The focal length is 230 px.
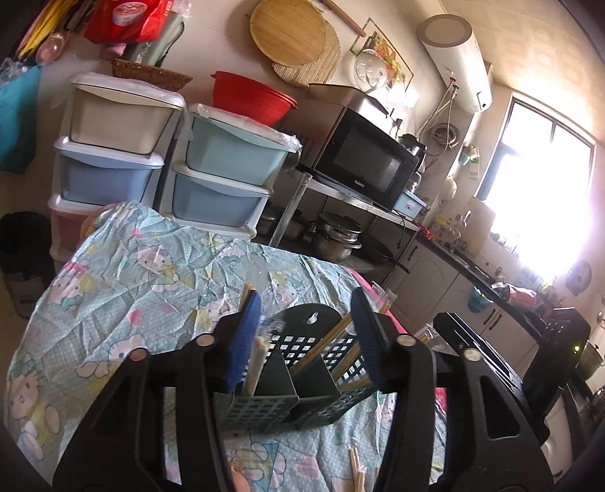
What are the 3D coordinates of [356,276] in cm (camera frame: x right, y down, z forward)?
(18.5, 11.8, 77.3)

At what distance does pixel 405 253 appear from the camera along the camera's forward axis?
1.574 metres

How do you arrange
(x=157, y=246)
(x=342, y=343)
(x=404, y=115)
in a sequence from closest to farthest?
(x=342, y=343) < (x=157, y=246) < (x=404, y=115)

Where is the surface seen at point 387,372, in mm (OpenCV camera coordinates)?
(28, 43, 64)

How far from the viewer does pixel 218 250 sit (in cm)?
51.6

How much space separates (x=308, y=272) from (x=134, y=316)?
453 mm

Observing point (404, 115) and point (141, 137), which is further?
point (404, 115)

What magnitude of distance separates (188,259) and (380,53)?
1.413m

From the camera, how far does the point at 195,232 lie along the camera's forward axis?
53.2 cm

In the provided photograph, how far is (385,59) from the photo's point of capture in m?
1.005

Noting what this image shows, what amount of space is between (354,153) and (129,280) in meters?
0.753

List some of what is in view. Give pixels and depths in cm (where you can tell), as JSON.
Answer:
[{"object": "cartoon-print tablecloth", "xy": [132, 273], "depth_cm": 31.9}, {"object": "dark green mesh utensil holder", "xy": [321, 352]}]

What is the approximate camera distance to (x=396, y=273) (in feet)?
5.336

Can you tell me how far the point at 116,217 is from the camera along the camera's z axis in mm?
384

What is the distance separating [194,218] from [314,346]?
547 mm

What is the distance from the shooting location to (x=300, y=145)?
68.1 cm

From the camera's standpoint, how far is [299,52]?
2.419ft

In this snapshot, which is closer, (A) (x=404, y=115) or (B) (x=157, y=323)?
(B) (x=157, y=323)
